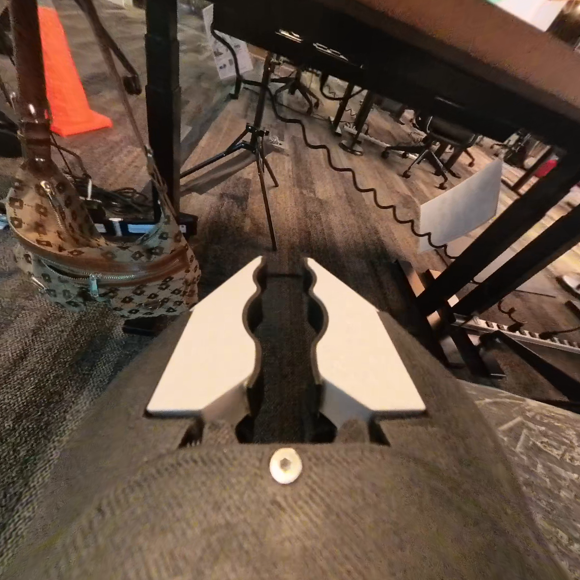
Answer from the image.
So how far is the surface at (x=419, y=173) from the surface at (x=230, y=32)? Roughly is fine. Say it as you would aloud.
Two hundred forty-nine centimetres
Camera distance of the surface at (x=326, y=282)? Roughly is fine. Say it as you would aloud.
Eleven centimetres
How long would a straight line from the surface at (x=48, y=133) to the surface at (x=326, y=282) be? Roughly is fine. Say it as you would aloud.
Forty-two centimetres
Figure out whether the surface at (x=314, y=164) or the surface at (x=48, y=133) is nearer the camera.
The surface at (x=48, y=133)
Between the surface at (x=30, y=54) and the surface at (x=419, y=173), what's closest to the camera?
The surface at (x=30, y=54)
